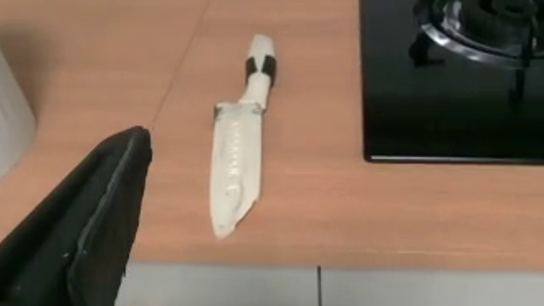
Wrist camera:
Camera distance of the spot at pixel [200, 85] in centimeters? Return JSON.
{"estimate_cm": 54.2}
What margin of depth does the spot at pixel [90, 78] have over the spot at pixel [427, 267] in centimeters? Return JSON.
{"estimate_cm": 17.1}
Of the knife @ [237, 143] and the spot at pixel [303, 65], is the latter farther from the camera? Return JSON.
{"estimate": true}
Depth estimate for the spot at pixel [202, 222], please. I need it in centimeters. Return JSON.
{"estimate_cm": 42.2}
